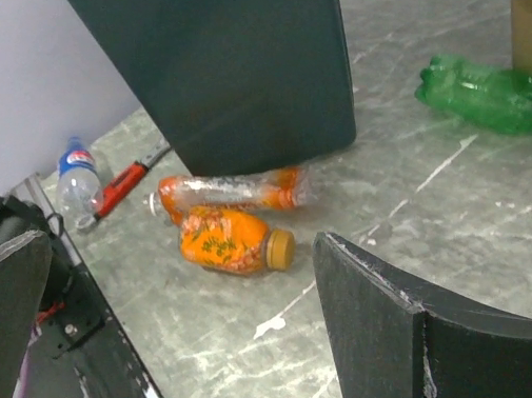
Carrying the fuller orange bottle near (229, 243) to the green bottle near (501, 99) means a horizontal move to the right in the frame.
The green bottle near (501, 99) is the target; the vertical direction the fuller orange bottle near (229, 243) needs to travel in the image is up.
